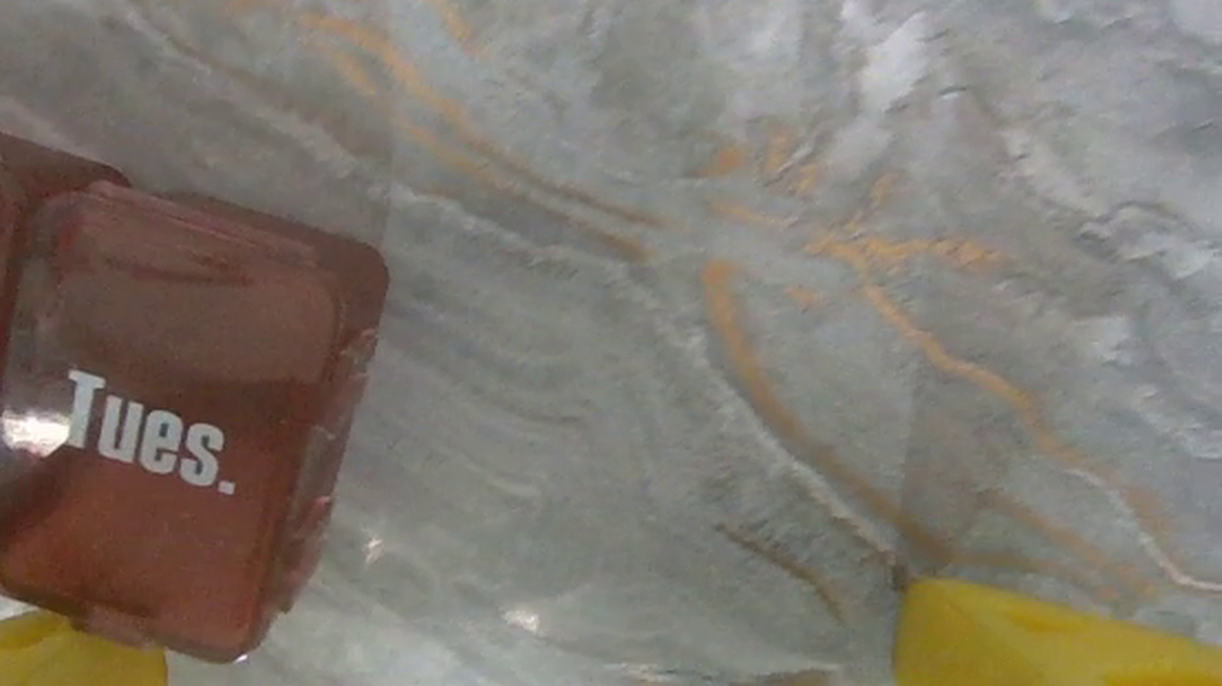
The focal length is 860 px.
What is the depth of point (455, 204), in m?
0.092
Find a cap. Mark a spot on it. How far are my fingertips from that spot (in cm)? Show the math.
Where the fingertips would meet: at (528, 629), depth ≈ 9.3 cm
Cap: at (190, 351), depth ≈ 7.5 cm
Ahead = object depth − fingertip depth = 7.5 − 9.3 = -1.8 cm
Right of the fingertips ≈ -3.0 cm
Down from the fingertips ≈ -3.1 cm
Total distance = √(ahead² + right² + down²) = √((-1.8)² + (-3.0)² + (-3.1)²) = 4.7 cm
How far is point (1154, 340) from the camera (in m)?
0.090
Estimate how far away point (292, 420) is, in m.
0.076
